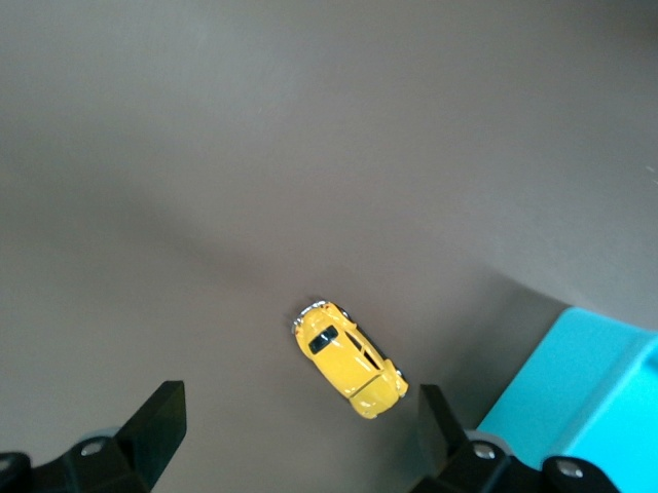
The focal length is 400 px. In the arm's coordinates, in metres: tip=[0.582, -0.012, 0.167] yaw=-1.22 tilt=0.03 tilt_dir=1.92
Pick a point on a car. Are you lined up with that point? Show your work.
Car: at (350, 361)
Where the gripper would land: (322, 295)
Gap right in the picture: about 0.022 m
Gap up in the picture: about -0.044 m
Picture right, in the arm's axes = (cos(yaw), sin(yaw)) = (cos(-1.22), sin(-1.22)) = (0.344, -0.939)
Picture up, in the arm's axes = (-sin(yaw), cos(yaw)) = (0.939, 0.344)
Move = gap right * picture right + gap up * picture up = 0.022 * (0.344, -0.939) + (-0.044) * (0.939, 0.344) = (-0.034, -0.036) m
Goal = tip + move = (0.582, -0.012) + (-0.034, -0.036) = (0.548, -0.048) m
Length of the move = sqrt((-0.034)^2 + (-0.036)^2) = 0.050 m
Lined up (within 0.02 m)? 0.050 >= 0.02, so no
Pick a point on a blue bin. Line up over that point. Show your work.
Blue bin: at (591, 390)
Where the gripper would land: (322, 295)
Gap right in the picture: about 0.165 m
Gap up in the picture: about -0.036 m
Picture right, in the arm's axes = (cos(yaw), sin(yaw)) = (cos(-1.22), sin(-1.22)) = (0.344, -0.939)
Picture up, in the arm's axes = (-sin(yaw), cos(yaw)) = (0.939, 0.344)
Move = gap right * picture right + gap up * picture up = 0.165 * (0.344, -0.939) + (-0.036) * (0.939, 0.344) = (0.023, -0.167) m
Goal = tip + move = (0.582, -0.012) + (0.023, -0.167) = (0.605, -0.179) m
Length of the move = sqrt(0.023^2 + (-0.167)^2) = 0.169 m
Lined up before moving (within 0.02 m)? 0.169 >= 0.02, so no
